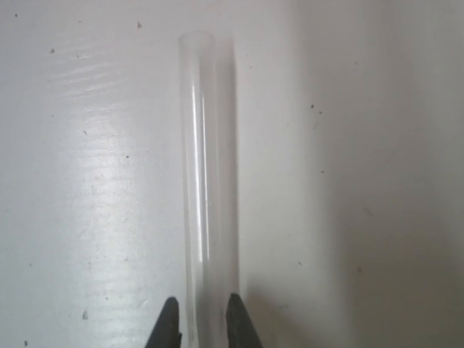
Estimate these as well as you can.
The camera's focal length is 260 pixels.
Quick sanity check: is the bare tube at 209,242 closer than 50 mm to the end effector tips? Yes
